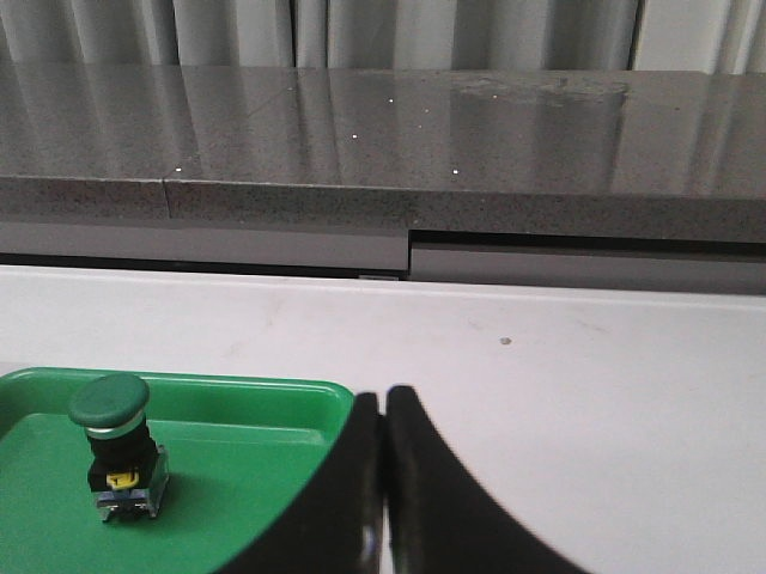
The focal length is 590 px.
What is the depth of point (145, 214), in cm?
55.2
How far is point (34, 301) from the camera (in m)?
0.54
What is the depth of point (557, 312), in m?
0.52
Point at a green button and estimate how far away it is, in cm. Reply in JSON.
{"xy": [110, 400], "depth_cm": 29.9}
